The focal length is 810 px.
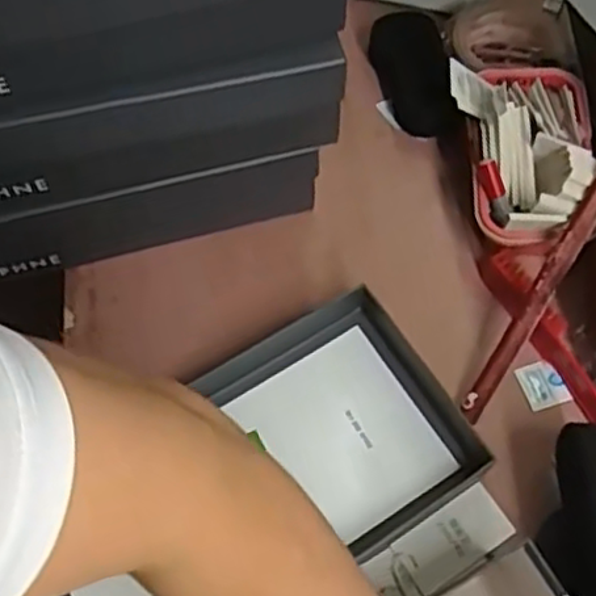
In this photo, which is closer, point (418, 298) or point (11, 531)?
point (11, 531)

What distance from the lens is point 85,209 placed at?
59.7 cm

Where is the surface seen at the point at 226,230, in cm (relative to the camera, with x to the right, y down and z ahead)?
(-6.0, -5.7, 67.6)

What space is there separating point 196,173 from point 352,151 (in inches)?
6.44

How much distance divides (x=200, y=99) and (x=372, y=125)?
0.795 feet

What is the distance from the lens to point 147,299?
67.8 cm

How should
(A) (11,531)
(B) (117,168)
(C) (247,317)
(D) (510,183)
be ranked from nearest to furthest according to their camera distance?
(A) (11,531) < (B) (117,168) < (D) (510,183) < (C) (247,317)

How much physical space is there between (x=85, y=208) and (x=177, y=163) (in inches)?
3.19

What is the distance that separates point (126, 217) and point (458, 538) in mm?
338

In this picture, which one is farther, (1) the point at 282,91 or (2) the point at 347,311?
(2) the point at 347,311

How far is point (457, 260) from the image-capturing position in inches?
26.82

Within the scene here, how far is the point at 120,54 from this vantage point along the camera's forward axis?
1.548 ft

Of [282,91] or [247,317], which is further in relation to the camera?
[247,317]

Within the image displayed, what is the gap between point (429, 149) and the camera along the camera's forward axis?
2.357 feet

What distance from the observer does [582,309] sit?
667mm

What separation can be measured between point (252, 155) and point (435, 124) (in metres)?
0.21

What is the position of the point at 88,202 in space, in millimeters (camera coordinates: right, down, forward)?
(-152, -69, 590)

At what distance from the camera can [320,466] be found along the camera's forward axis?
59.9cm

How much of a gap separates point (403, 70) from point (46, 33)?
38.1 cm

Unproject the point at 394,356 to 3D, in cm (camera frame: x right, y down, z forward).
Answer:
(7.4, 4.5, 62.4)

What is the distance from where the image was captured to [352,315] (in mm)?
631

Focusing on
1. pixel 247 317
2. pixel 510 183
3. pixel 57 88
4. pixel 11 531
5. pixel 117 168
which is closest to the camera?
pixel 11 531

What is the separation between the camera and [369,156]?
696 mm
